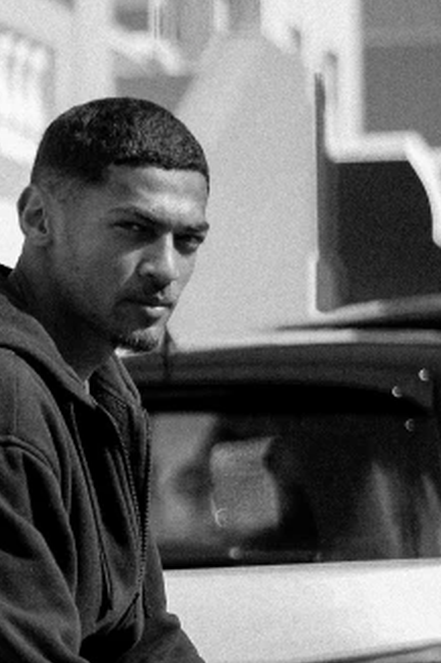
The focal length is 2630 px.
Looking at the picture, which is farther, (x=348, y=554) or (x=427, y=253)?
(x=427, y=253)

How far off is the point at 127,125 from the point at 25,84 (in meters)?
12.0

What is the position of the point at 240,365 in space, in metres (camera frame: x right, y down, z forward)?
(0.05, 0.08, 5.90)

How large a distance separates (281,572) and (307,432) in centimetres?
56

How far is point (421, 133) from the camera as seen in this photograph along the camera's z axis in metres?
45.2

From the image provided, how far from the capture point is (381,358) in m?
5.95

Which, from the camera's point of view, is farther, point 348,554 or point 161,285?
point 348,554

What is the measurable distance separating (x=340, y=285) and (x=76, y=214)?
25216mm

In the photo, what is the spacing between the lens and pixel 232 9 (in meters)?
30.5

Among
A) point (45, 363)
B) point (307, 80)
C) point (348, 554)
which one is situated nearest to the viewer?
point (45, 363)

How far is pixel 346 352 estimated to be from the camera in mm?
5954

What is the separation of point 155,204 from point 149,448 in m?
0.32

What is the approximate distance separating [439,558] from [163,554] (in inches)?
22.9

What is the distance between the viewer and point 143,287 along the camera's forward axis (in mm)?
3339

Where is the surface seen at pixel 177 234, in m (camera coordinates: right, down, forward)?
(-0.05, -0.12, 3.37)

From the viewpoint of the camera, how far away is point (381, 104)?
45.4 metres

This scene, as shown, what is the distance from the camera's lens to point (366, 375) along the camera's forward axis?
586 centimetres

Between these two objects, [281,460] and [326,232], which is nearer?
[281,460]

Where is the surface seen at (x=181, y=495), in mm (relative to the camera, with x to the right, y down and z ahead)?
(-84, 356, 5729)

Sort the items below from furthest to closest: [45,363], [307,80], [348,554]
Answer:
[307,80], [348,554], [45,363]

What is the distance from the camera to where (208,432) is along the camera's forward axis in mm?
5793

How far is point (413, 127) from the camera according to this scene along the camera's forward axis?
1792 inches

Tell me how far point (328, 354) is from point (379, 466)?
0.37m
